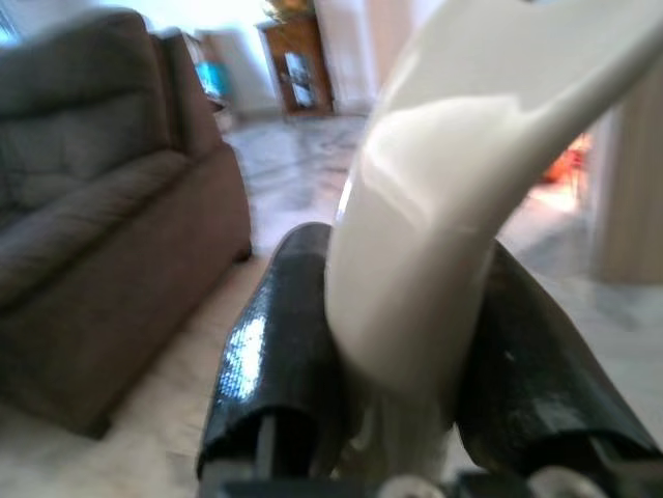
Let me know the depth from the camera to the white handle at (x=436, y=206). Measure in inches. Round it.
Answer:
3 inches
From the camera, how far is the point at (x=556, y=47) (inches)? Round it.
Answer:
3 inches
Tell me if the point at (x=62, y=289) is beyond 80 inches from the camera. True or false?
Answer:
False
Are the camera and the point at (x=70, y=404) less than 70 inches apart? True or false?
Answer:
True
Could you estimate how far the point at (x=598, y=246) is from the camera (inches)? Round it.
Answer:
44 inches
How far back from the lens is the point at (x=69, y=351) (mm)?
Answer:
954 millimetres
